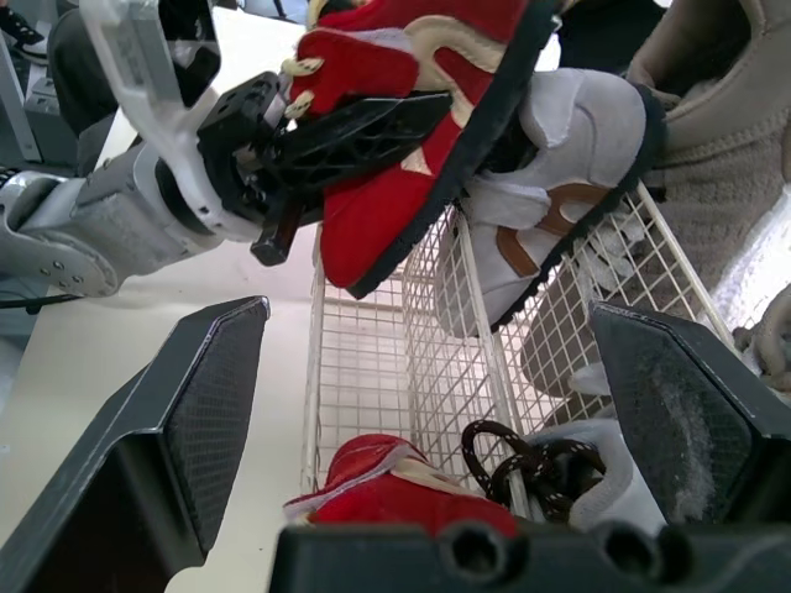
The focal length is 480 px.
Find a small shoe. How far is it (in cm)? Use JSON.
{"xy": [595, 126], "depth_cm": 19.8}
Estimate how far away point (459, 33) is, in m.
0.156
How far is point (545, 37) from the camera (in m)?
0.150
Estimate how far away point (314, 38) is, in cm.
17.2
